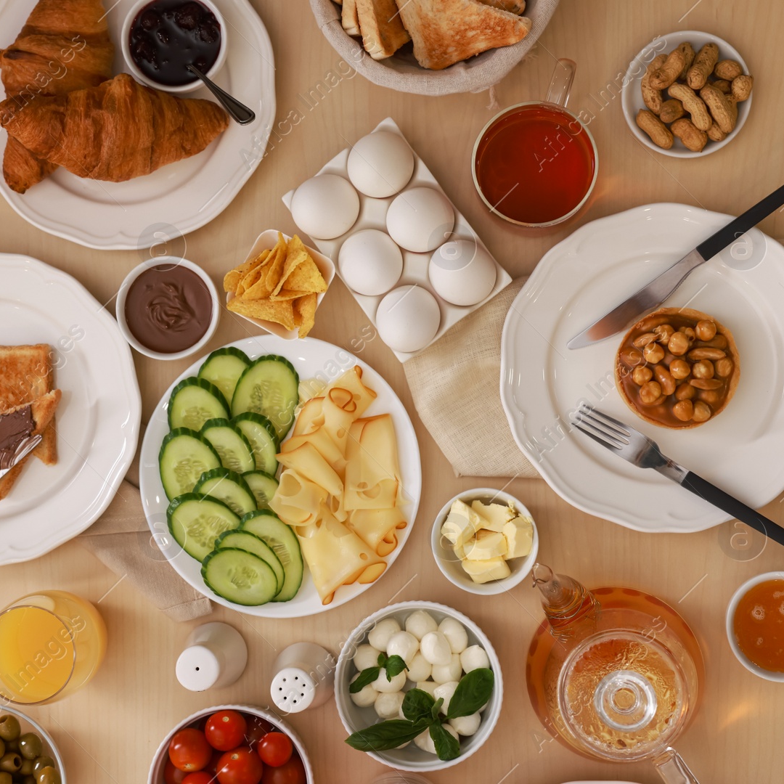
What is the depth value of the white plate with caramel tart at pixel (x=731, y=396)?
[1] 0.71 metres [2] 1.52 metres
[1]
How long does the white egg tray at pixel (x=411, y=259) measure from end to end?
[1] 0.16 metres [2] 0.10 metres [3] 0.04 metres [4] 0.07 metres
[1]
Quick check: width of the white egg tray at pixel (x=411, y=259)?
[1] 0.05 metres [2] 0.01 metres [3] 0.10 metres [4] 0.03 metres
[3]
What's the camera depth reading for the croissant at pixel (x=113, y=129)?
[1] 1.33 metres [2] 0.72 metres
[2]
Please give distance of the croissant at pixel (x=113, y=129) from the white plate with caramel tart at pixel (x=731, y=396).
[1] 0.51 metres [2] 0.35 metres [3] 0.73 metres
[1]
